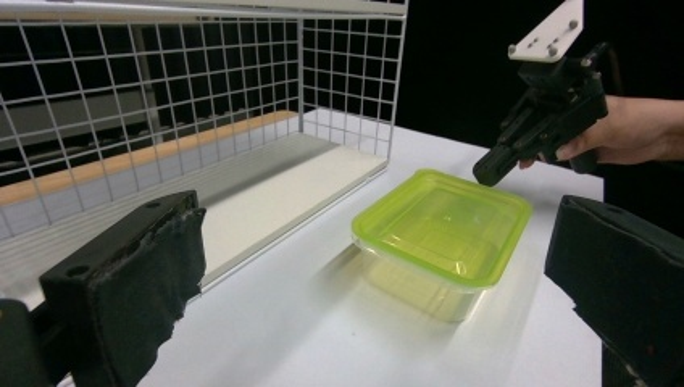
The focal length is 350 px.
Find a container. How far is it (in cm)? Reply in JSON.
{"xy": [437, 233], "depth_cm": 32.1}
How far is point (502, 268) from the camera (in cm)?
24.4
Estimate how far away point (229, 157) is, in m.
0.447
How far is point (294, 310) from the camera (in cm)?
25.3
